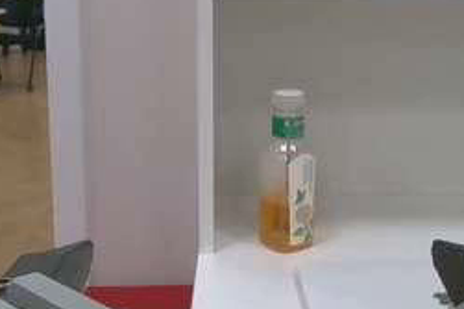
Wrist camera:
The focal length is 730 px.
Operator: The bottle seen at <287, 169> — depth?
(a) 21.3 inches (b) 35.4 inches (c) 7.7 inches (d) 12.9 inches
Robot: b
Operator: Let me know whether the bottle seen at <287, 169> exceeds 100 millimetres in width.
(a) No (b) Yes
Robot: a
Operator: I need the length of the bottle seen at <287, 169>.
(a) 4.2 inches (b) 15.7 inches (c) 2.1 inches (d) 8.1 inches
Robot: d
